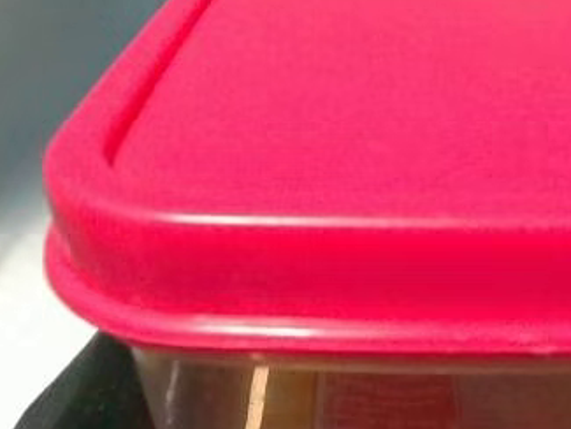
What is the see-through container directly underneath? The see-through container is directly underneath a pinkish-red lid.
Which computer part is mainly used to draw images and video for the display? The graphics processing unit, or GPU, is mainly used for that.
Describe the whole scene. A close-up shows the rounded corner of a container with a bright pinkish-red lid and see-through sides. Some brownish and reddish shapes show through the side below the lid. The background is blurry, with grey, white and a dark patch at the lower left.
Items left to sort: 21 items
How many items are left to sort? There are 21 items left to sort.
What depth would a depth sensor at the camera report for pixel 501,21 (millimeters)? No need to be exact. 75 mm
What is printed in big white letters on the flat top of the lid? Nothing is printed on the part of the lid that can be seen; it is plain.
